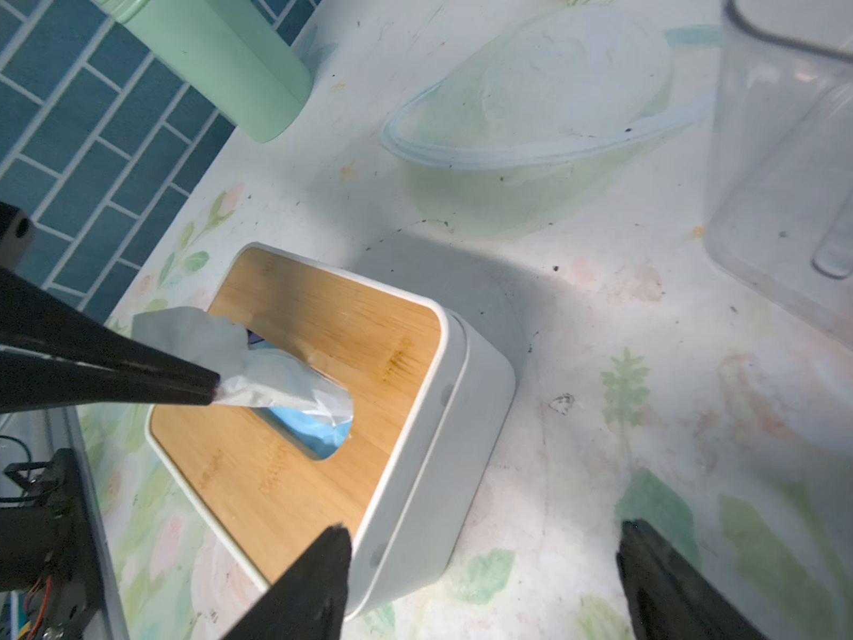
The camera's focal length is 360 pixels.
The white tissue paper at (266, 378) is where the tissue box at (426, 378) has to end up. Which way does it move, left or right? left
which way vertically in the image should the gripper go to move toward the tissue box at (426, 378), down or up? up
